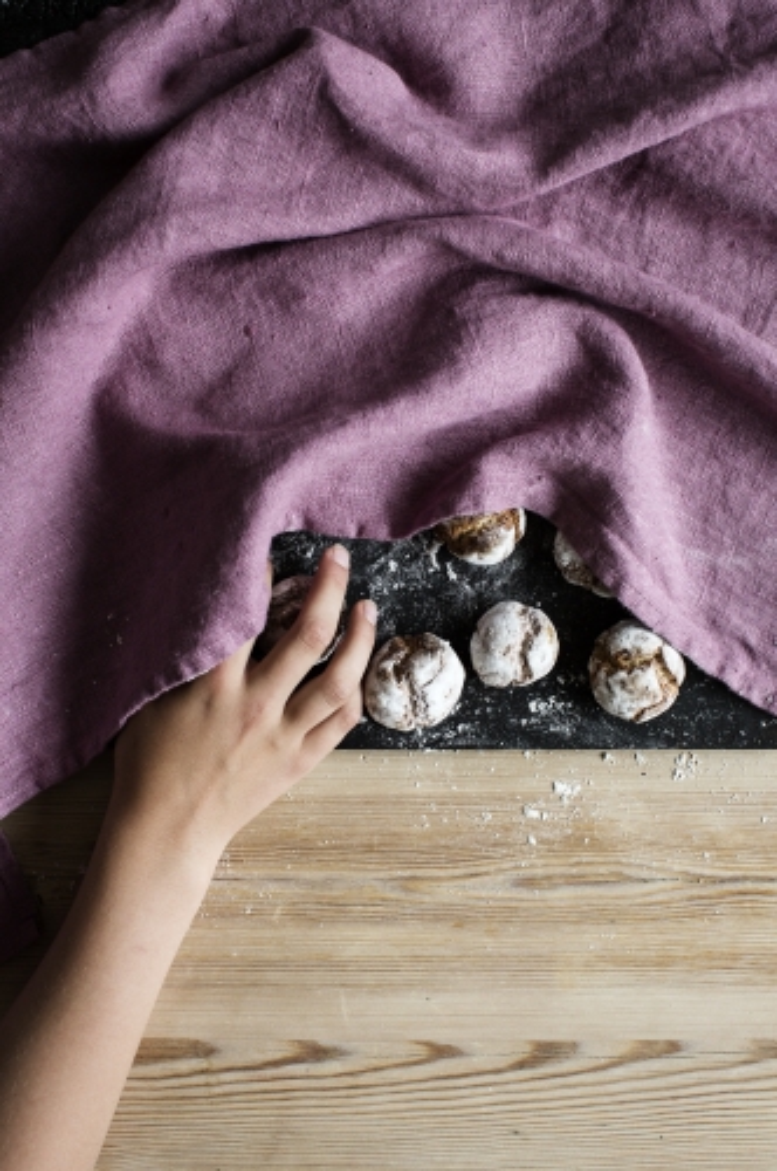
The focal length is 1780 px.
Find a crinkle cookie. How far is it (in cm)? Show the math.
Pixel: (413, 682)
Edges: (370, 715), (452, 649)
Span in pixels = √((452 - 370)² + (715 - 649)²) = 105 px
Physical span ≈ 4.6 cm
Distance = focal length · physical span / span in pixels = 1780 · 4.6 / 105 = 78.0 cm
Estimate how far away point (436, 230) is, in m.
0.78
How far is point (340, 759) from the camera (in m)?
0.80
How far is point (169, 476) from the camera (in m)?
0.78
